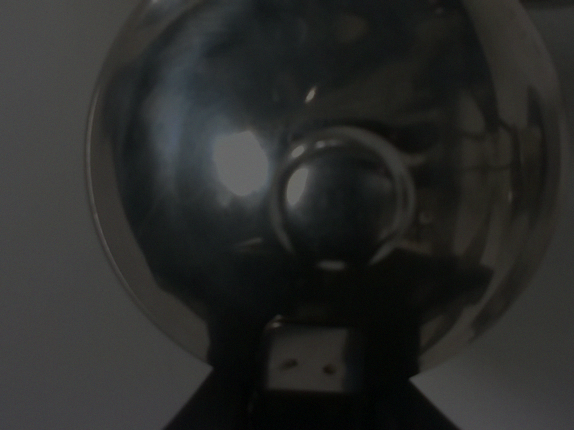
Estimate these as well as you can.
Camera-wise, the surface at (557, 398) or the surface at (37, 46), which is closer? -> The closer one is the surface at (557, 398).
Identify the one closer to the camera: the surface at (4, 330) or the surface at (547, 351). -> Should be the surface at (547, 351).
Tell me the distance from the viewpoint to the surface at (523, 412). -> I'd estimate 7.7 inches.
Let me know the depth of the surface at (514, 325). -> It's 7.3 inches away.
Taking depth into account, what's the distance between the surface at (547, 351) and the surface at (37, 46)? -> About 10.5 inches.
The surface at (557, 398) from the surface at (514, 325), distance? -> Roughly 1.0 inches.
